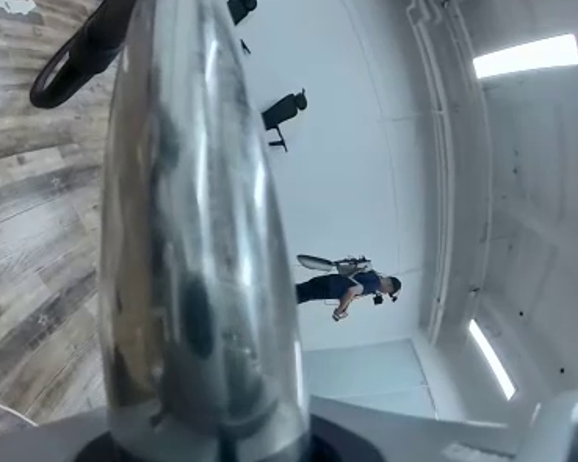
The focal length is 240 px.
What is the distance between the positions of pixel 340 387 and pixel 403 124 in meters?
4.237

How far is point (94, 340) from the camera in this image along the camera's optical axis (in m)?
0.597

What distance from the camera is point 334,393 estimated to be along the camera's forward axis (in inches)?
142.86

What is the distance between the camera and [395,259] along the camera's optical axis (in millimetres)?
4172

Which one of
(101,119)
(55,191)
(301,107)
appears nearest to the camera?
(55,191)

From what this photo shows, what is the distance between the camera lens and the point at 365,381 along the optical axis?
3.766 m

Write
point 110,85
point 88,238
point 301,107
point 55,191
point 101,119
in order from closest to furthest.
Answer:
point 55,191
point 88,238
point 101,119
point 110,85
point 301,107

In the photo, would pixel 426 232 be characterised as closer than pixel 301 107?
No

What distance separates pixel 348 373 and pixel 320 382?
1.799 ft

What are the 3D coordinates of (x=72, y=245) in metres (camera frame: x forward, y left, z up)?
(0.623, 0.756, -0.019)

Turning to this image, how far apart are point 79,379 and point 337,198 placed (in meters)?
3.718

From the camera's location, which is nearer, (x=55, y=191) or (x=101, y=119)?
(x=55, y=191)

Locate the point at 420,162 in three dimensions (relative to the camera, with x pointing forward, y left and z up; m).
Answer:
(3.599, -1.981, 1.050)

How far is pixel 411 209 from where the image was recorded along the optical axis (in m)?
3.864

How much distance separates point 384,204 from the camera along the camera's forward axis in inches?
150.67

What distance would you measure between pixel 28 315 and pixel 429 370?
518.9 centimetres

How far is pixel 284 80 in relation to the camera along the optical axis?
3158mm

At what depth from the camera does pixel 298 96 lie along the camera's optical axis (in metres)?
2.915

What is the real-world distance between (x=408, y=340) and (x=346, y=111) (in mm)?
4173

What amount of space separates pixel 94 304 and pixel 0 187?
529 mm

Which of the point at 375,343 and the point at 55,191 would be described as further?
the point at 375,343

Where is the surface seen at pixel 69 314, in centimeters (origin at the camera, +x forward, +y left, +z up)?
(53.3, 71.3, -25.6)

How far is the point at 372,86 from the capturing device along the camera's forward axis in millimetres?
3215
